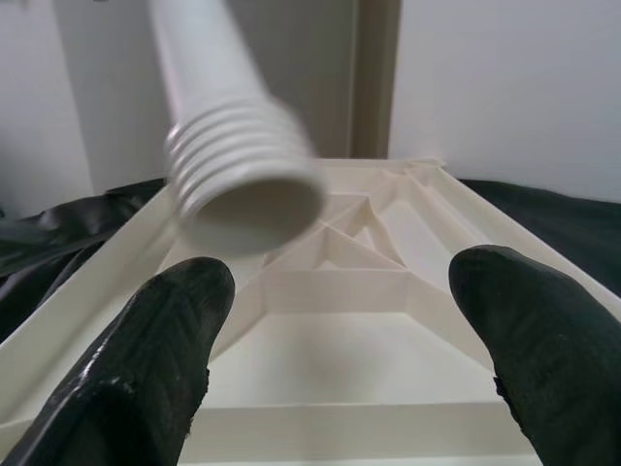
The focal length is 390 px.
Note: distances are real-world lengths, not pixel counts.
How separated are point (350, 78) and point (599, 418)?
0.90m

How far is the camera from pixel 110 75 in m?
0.83

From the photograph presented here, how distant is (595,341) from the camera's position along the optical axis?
0.199 ft

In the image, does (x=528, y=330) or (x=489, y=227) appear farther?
(x=489, y=227)

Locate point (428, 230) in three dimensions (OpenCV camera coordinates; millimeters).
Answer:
(106, 2, 358)

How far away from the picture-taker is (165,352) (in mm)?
65

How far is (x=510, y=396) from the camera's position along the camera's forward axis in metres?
0.08

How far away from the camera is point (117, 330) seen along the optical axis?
6.5 centimetres

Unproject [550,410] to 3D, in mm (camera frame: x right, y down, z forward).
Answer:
(40, 30, 66)

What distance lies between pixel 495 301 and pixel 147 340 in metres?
0.07

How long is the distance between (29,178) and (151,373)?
1.03 metres

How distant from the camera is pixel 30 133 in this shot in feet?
2.78

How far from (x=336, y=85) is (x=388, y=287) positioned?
2.369ft

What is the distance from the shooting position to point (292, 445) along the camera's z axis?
0.15 m

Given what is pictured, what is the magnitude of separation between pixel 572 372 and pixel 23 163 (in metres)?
1.07

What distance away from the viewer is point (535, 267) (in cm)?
7.7

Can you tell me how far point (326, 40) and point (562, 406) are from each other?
2.948ft

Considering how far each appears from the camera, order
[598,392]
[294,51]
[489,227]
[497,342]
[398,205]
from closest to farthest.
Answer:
[598,392] < [497,342] < [489,227] < [398,205] < [294,51]

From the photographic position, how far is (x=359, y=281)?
251mm

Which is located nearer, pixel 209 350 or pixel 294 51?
pixel 209 350

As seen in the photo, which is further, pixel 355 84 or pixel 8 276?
pixel 355 84

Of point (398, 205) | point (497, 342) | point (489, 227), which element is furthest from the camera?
point (398, 205)

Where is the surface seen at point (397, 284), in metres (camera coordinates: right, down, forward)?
(0.055, 0.036, 0.253)
